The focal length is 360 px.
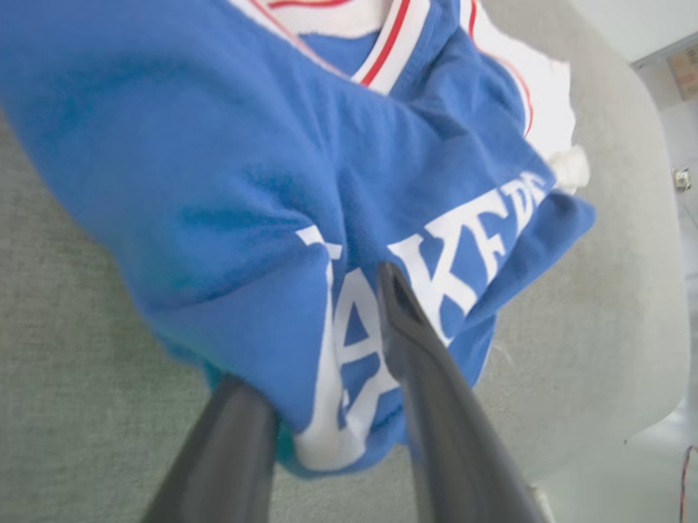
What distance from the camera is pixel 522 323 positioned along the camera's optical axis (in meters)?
0.237

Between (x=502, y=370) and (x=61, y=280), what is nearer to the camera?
(x=61, y=280)

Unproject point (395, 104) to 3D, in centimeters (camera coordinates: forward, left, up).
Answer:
(16.0, -2.1, 7.3)

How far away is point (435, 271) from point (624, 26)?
1673 mm

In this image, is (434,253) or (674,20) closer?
(434,253)

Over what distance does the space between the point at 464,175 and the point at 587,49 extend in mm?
369

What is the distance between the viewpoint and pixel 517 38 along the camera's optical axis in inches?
10.88

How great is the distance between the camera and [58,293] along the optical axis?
0.101 metres

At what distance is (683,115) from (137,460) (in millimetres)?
2972

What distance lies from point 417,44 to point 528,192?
0.101m

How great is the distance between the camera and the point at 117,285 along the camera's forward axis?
110mm

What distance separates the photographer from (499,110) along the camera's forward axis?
0.665ft

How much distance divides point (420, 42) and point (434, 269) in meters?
0.136

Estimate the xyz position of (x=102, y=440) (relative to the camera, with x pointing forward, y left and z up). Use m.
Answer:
(0.107, 0.078, -0.057)

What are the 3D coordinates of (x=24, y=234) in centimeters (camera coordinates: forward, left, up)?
(9.6, 9.6, 0.8)

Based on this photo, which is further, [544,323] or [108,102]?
[544,323]

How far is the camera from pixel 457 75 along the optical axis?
0.632ft

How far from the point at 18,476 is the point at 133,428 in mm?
32

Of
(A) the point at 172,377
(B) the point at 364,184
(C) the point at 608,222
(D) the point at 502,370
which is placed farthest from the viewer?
(C) the point at 608,222

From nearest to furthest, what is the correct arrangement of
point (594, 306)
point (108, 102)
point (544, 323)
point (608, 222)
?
point (108, 102)
point (544, 323)
point (594, 306)
point (608, 222)

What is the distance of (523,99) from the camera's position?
0.218 m

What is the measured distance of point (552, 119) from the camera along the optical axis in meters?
0.286

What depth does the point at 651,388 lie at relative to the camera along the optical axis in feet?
1.230
